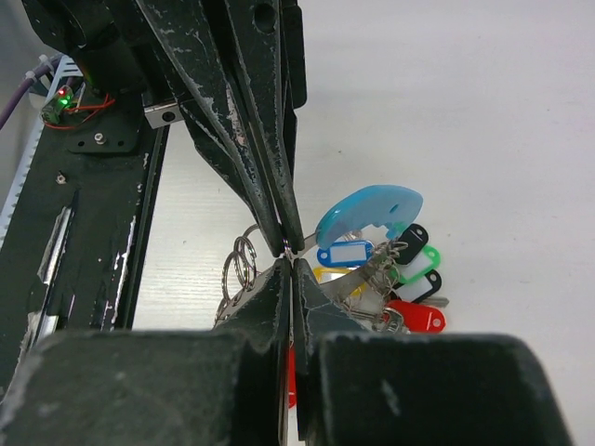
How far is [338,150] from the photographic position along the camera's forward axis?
357 millimetres

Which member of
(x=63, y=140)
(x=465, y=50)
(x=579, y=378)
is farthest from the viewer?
(x=465, y=50)

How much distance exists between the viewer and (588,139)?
356 millimetres

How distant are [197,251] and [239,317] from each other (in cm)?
24.2

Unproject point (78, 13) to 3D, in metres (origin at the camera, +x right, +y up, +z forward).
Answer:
(-0.168, 0.162, 0.276)

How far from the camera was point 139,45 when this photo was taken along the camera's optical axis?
0.14 m

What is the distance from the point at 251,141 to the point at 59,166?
1.031ft

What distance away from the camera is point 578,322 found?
285 millimetres

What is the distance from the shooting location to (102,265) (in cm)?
31.2

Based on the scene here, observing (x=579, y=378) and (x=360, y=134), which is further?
(x=360, y=134)

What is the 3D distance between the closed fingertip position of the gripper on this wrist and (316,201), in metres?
0.19

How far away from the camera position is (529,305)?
11.48 inches

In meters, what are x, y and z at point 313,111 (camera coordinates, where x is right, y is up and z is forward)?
(0.017, 0.117, 0.377)

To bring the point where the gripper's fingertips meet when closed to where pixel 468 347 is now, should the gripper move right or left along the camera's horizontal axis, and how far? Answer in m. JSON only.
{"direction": "right", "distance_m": 0.018}

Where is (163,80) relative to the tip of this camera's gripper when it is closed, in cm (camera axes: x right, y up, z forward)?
(-6.0, 8.3, 1.7)

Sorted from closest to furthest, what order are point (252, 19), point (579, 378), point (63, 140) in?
point (252, 19), point (579, 378), point (63, 140)

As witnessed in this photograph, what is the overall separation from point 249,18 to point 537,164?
13.27 inches

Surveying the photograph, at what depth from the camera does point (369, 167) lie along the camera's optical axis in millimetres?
348

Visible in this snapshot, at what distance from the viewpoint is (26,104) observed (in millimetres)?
388

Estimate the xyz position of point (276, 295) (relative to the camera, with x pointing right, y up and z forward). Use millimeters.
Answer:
(-6, -20, 101)

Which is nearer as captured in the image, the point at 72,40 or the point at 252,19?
the point at 252,19

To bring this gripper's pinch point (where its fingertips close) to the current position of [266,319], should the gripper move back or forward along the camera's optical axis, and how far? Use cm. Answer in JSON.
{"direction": "back", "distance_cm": 6.5}

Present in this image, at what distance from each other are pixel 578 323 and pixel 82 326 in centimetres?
39.7

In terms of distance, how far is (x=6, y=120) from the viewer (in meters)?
0.37

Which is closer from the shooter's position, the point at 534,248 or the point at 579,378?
the point at 579,378

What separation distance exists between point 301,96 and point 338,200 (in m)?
0.17

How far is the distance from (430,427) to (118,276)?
32.4 centimetres
